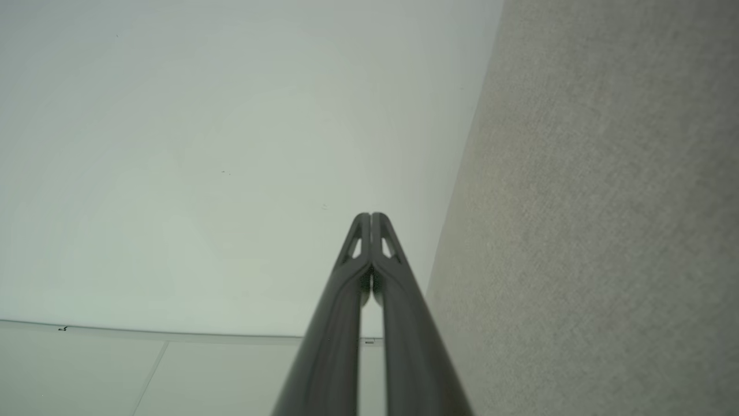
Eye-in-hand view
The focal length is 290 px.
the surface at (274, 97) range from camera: 583 mm
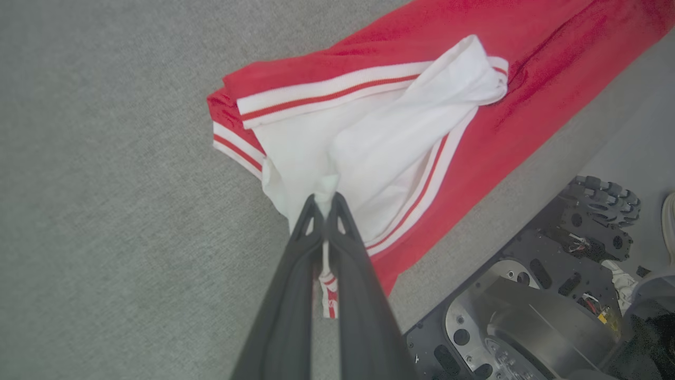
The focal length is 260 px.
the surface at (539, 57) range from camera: 210 mm
